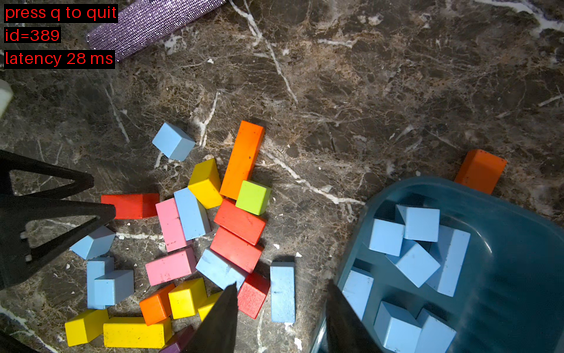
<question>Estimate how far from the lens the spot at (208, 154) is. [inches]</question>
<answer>10.3 inches.</answer>
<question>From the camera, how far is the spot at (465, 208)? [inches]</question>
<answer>7.7 inches.</answer>
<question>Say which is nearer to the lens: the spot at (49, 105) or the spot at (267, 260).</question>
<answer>The spot at (267, 260).</answer>
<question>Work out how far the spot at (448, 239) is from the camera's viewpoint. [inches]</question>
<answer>7.7 inches.</answer>
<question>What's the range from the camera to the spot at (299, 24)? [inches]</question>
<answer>9.7 inches.</answer>
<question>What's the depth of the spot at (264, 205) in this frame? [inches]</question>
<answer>9.3 inches.</answer>
